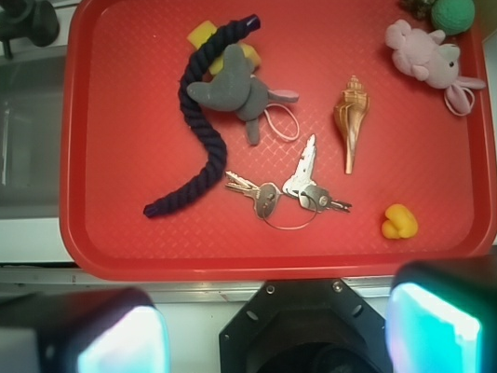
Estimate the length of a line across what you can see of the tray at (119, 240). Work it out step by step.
True span ≈ 40.4 cm
Edge pixels: (63, 124), (490, 124)
Span in pixels = 490 − 63 = 427 px
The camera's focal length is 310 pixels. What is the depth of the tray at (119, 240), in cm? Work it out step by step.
Distance = focal length × true span / span in pixels = 310 × 40.4 / 427 = 29.3 cm
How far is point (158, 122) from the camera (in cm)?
29.0
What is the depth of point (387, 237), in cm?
27.6
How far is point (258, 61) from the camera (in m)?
0.28
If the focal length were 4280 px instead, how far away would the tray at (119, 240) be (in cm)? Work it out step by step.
Distance = focal length × true span / span in pixels = 4280 × 40.4 / 427 = 404.9 cm
